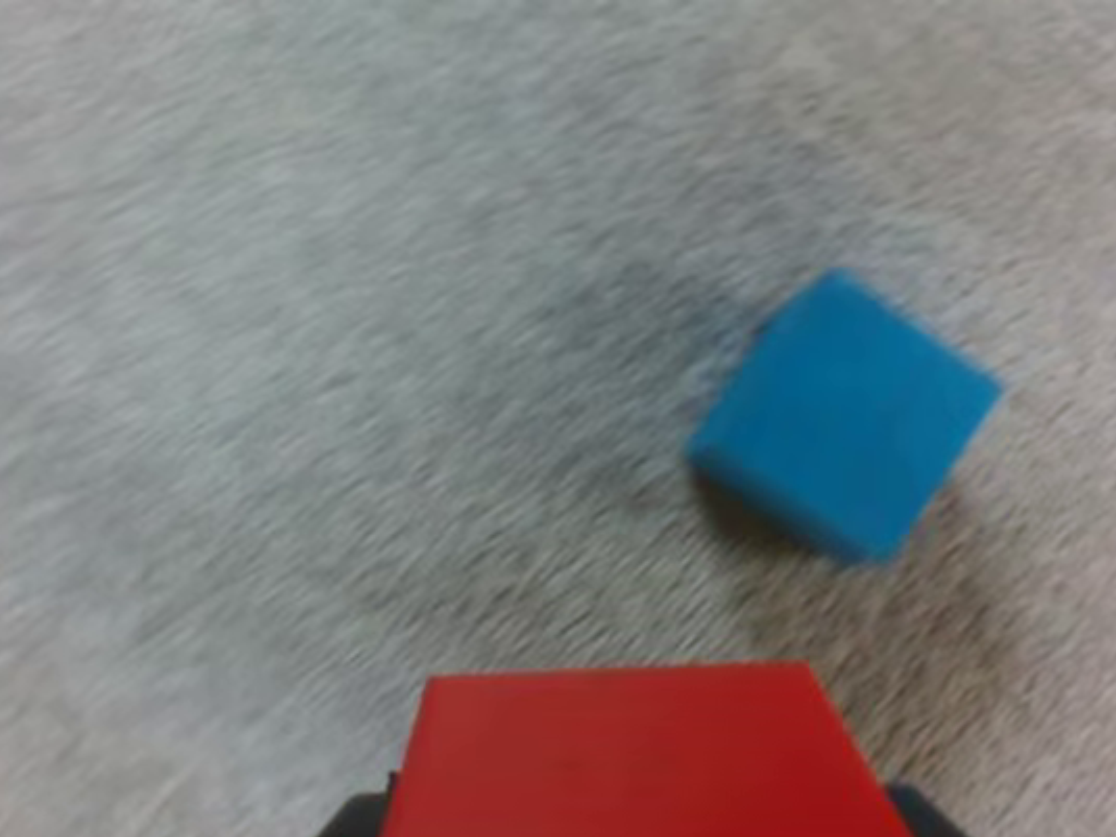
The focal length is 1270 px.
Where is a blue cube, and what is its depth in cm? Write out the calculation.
Pixel: (850, 412)
Edges: (749, 356), (939, 481)
Span in pixels = √((939 − 749)² + (481 − 356)²) = 227 px
Physical span ≈ 4.1 cm
Depth = focal length × physical span ÷ span in pixels = 1270 × 4.1 ÷ 227 = 22.9 cm
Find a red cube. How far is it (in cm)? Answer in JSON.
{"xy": [633, 833], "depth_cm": 9.3}
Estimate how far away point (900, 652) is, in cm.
27.3
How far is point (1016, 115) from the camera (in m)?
0.278
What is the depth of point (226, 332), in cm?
26.3
